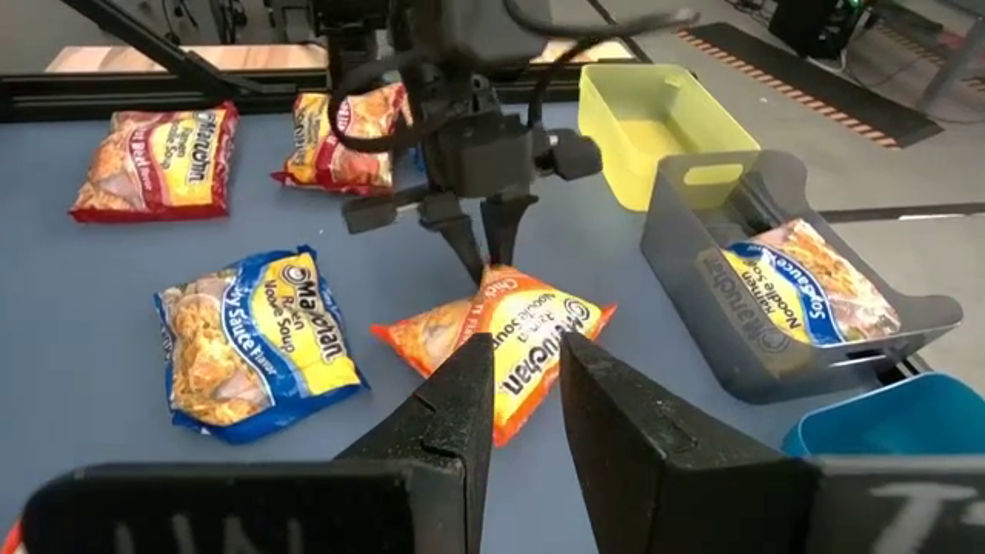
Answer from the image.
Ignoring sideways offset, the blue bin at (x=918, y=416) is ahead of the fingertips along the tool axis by 6.6 in.
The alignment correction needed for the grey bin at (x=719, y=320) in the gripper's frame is 5.9 in right and 3.9 in down.
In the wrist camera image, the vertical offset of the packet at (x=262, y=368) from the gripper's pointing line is 4.1 in down.
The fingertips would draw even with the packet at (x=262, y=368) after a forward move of 6.6 in.
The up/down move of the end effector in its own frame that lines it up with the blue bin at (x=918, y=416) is 5.5 in down.
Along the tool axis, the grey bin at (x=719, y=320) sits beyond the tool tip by 8.7 in.
